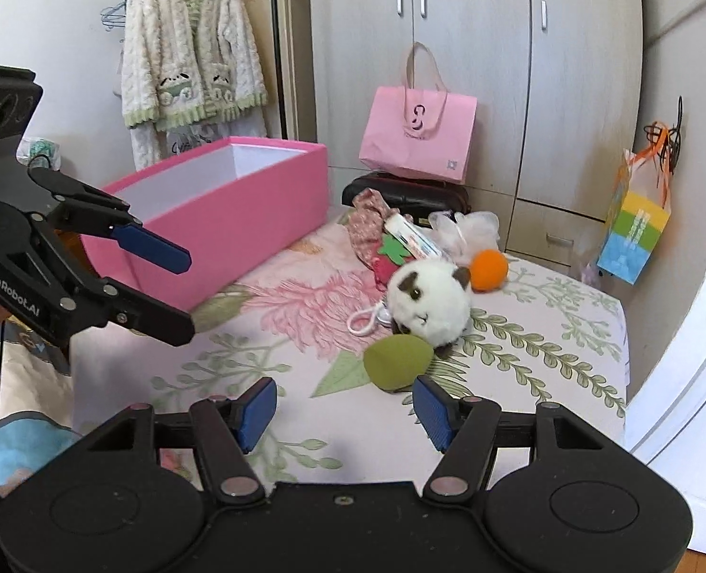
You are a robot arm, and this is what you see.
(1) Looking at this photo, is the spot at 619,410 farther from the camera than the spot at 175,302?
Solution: No.
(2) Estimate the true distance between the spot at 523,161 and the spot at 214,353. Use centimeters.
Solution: 102.9 cm.
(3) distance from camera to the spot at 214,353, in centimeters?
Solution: 29.7 cm.
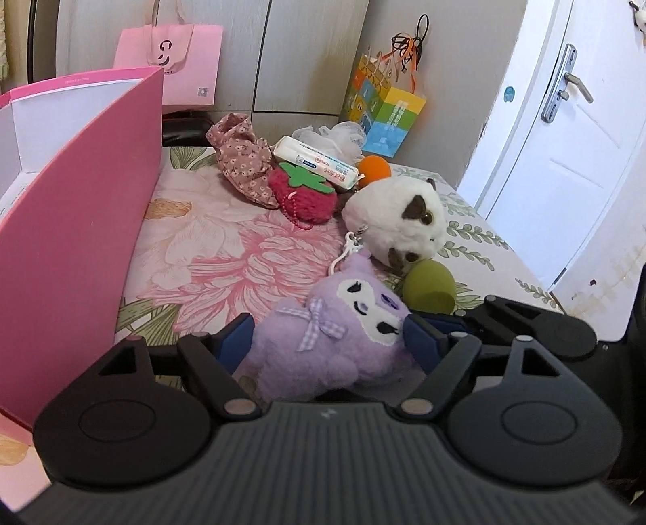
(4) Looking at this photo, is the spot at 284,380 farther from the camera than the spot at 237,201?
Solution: No.
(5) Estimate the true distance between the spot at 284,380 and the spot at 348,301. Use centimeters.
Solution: 5.1 cm.
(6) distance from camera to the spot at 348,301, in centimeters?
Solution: 15.2 cm.
